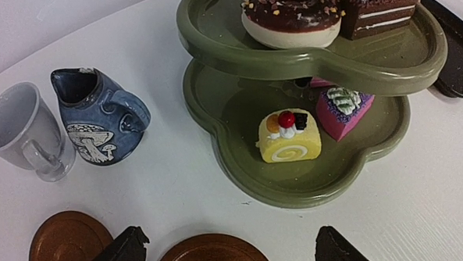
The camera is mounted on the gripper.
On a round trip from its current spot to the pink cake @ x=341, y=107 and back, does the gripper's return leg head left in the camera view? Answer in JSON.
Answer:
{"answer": "yes"}
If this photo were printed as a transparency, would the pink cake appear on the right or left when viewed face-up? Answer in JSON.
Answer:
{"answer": "right"}
